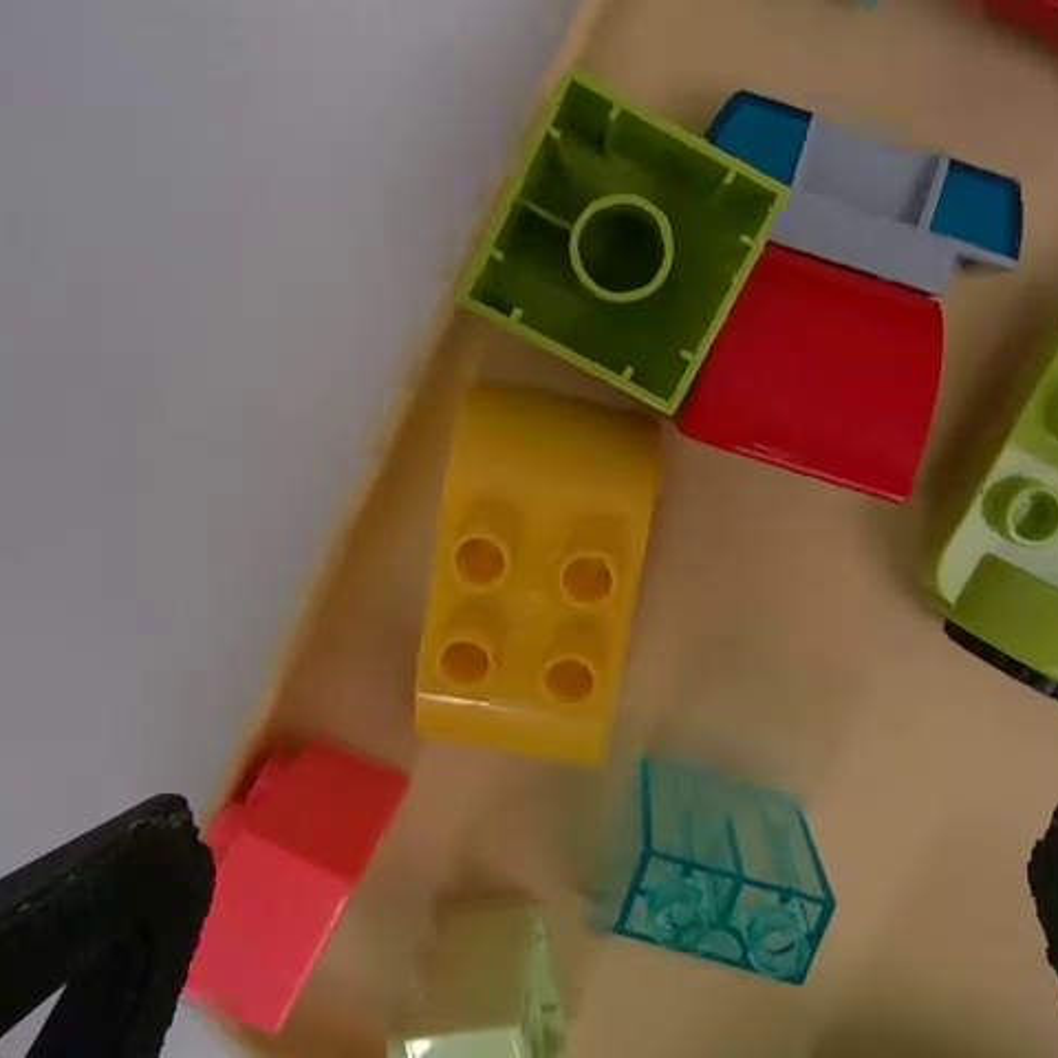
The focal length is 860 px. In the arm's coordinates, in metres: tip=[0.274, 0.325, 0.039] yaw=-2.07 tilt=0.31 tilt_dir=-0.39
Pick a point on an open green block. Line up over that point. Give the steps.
Open green block: at (624, 243)
Going straight down, the gripper lands at: (628, 708)
Offset right in the picture ≈ 0.001 m
Offset up in the picture ≈ 0.070 m
Picture right, in the arm's axes = (cos(yaw), sin(yaw)) = (cos(-2.07), sin(-2.07)) = (-0.479, -0.878)
Picture up, in the arm's axes = (-sin(yaw), cos(yaw)) = (0.878, -0.479)
Move = offset right × picture right + offset up × picture up = 0.001 × (-0.479, -0.878) + 0.070 × (0.878, -0.479) = (0.061, -0.034) m
Goal = tip + move = (0.274, 0.325) + (0.061, -0.034) = (0.335, 0.291) m
Distance to move = √(0.061² + (-0.034)²) = 0.070 m
Lined up before moving (within 0.02 m)? 0.070 ≥ 0.02, so no
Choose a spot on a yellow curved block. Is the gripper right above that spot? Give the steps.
Yellow curved block: at (527, 549)
Going straight down, the gripper lands at: (628, 708)
Offset right in the picture ≈ -0.015 m
Offset up in the picture ≈ 0.026 m
Picture right, in the arm's axes = (cos(yaw), sin(yaw)) = (cos(-2.07), sin(-2.07)) = (-0.479, -0.878)
Picture up, in the arm's axes = (-sin(yaw), cos(yaw)) = (0.878, -0.479)
Move = offset right × picture right + offset up × picture up = -0.015 × (-0.479, -0.878) + 0.026 × (0.878, -0.479) = (0.030, 0.001) m
Goal = tip + move = (0.274, 0.325) + (0.030, 0.001) = (0.304, 0.326) m
Distance to move = √(0.030² + 0.001²) = 0.030 m
Lined up (within 0.02 m)? 0.030 ≥ 0.02, so no
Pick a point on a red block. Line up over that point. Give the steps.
Red block: at (300, 884)
Going straight down, the gripper lands at: (628, 708)
Offset right in the picture ≈ -0.052 m
Offset up in the picture ≈ -0.026 m
Picture right, in the arm's axes = (cos(yaw), sin(yaw)) = (cos(-2.07), sin(-2.07)) = (-0.479, -0.878)
Picture up, in the arm's axes = (-sin(yaw), cos(yaw)) = (0.878, -0.479)
Move = offset right × picture right + offset up × picture up = -0.052 × (-0.479, -0.878) + (-0.026) × (0.878, -0.479) = (0.002, 0.058) m
Goal = tip + move = (0.274, 0.325) + (0.002, 0.058) = (0.276, 0.383) m
Distance to move = √(0.002² + 0.058²) = 0.058 m
Lined up before moving (within 0.02 m)? 0.058 ≥ 0.02, so no
